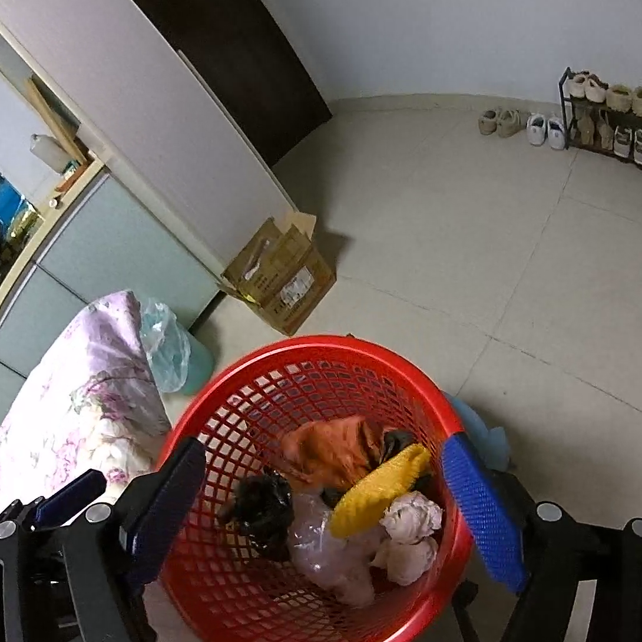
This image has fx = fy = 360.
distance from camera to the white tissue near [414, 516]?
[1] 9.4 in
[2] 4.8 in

1

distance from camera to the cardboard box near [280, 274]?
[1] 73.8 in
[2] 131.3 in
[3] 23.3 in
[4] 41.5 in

4

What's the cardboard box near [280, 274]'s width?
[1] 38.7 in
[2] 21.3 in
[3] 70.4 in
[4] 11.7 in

4

